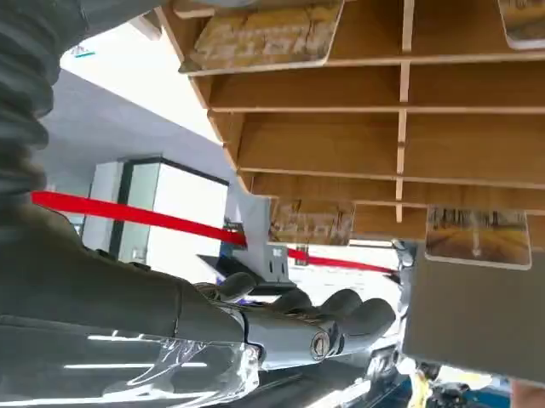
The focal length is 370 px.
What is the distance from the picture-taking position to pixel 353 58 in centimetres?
15.9

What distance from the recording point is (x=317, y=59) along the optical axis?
119 mm

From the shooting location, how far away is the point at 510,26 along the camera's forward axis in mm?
103

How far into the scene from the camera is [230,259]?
1554 millimetres
